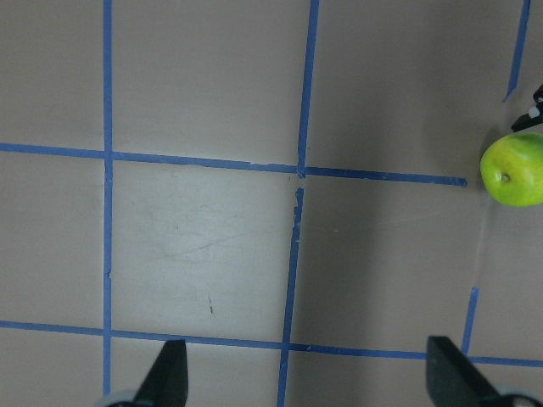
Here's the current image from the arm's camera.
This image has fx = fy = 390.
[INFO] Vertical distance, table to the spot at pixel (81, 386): 0.0in.
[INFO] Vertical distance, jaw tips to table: 13.3in.
